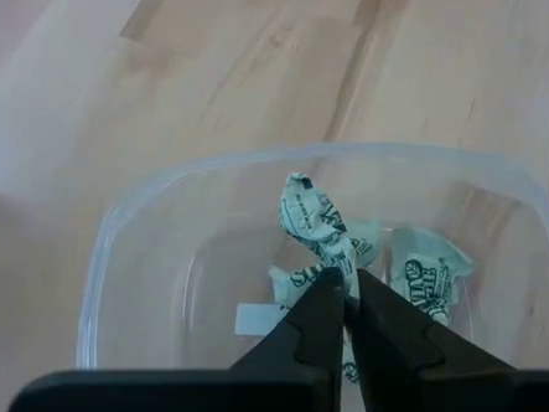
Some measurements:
the spot at (146, 166) distance from viewpoint ... 0.185 m
the spot at (509, 315) distance from viewpoint ... 0.149 m
the spot at (67, 92) distance from viewpoint ... 0.202 m
the spot at (245, 261) distance from viewpoint ... 0.167 m
the spot at (398, 148) distance from viewpoint ... 0.177 m
the spot at (290, 181) distance from viewpoint ... 0.117 m
the spot at (233, 205) depth value ... 0.176 m
real distance the spot at (398, 148) to the spot at (290, 181) ... 0.081 m
